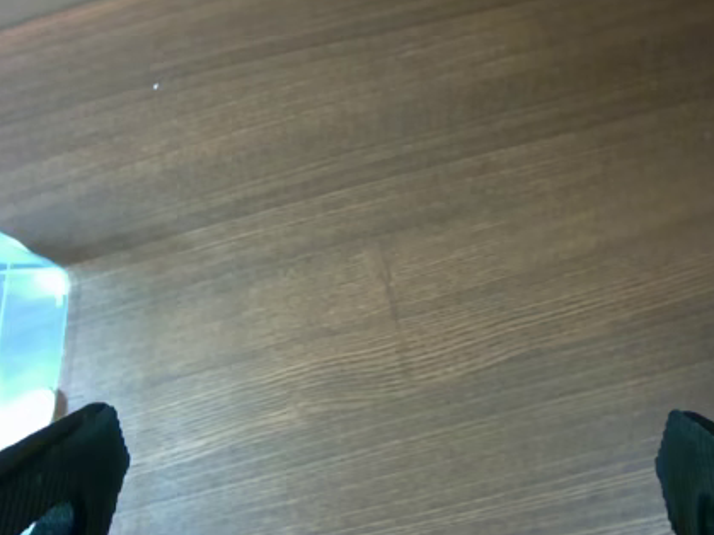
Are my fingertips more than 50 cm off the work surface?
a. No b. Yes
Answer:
a
